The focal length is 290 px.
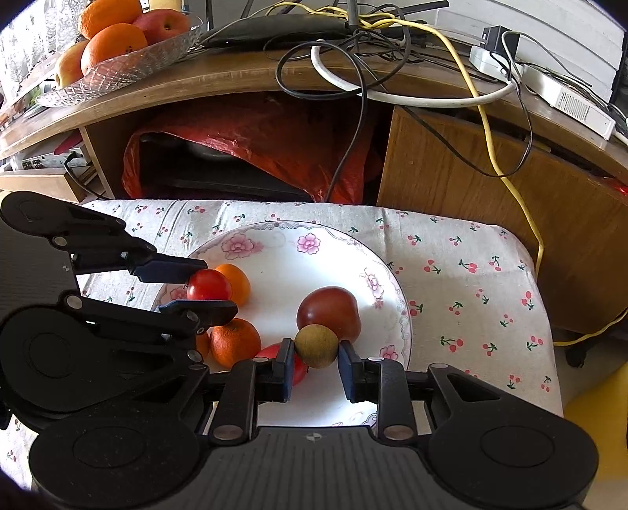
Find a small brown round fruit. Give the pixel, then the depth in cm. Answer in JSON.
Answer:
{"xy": [316, 345], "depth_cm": 14.1}

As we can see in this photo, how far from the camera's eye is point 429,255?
237mm

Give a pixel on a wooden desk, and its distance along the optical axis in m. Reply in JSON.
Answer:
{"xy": [243, 74], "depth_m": 0.194}

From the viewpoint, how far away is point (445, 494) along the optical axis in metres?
0.034

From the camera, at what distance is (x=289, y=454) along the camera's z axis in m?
0.047

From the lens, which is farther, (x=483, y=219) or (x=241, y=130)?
(x=241, y=130)

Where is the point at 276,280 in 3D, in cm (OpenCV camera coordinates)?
(-3.1, 0.3, 22.4)

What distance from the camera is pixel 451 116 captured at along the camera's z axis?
0.193 meters

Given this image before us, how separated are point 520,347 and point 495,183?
0.479 ft

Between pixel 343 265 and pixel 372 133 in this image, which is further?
pixel 372 133

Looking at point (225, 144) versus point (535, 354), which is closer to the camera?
point (535, 354)

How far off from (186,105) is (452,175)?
0.364 metres

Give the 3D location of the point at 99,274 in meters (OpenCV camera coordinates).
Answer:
(-0.218, -0.002, 0.234)

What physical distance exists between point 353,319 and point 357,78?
0.177 meters

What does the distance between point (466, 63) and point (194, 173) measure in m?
0.431

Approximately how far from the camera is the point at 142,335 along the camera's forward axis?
0.102m

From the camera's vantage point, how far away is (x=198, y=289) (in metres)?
0.165

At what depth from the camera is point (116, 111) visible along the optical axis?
0.709 ft

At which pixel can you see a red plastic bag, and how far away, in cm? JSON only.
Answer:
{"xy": [255, 137], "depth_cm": 30.0}

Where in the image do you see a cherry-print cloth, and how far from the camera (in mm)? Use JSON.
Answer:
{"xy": [463, 274], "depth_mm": 225}

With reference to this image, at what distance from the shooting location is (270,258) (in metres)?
0.231

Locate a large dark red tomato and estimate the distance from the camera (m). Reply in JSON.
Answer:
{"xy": [329, 314], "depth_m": 0.167}
